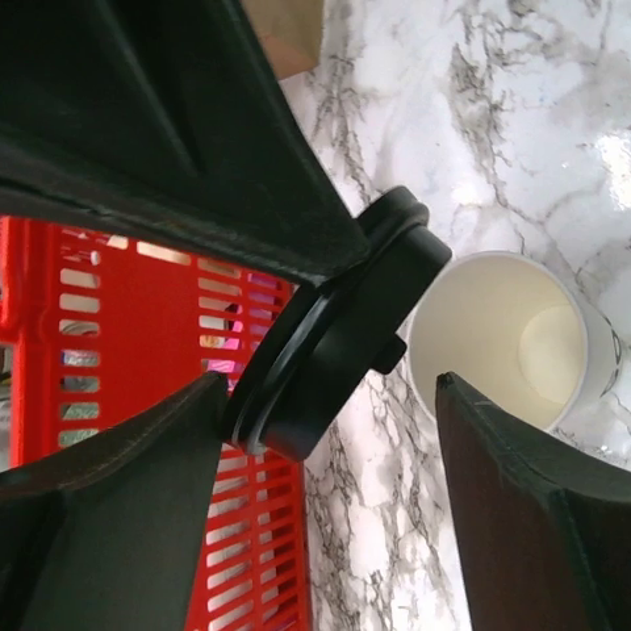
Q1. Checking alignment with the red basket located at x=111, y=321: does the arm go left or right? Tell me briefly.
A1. Left, no doubt.

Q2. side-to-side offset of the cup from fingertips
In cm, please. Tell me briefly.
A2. Probably 9.1 cm to the right.

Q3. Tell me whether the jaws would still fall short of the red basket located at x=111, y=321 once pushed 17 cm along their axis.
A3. no

